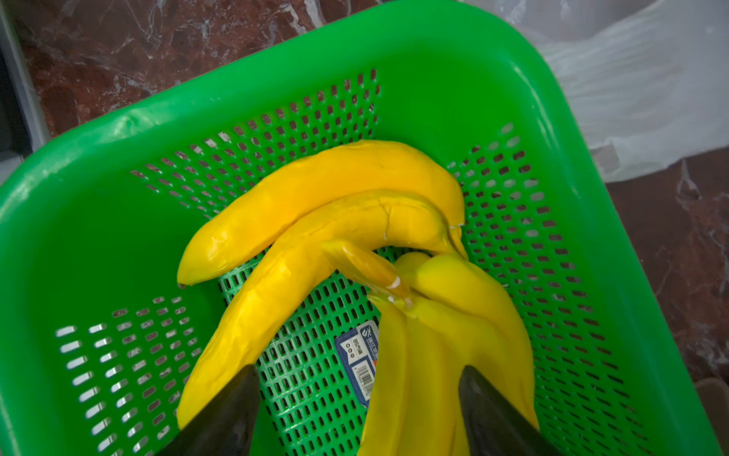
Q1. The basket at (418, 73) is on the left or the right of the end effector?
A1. Right.

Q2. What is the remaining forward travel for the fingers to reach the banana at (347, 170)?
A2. ~0.086 m.

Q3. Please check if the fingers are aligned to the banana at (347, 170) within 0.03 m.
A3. No.

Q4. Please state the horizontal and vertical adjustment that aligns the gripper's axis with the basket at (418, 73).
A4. 0.031 m to the right, 0.096 m up.

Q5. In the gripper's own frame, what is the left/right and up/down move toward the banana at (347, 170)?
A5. 0.006 m to the left, 0.050 m up.

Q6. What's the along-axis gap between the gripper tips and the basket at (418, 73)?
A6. ~0.087 m.

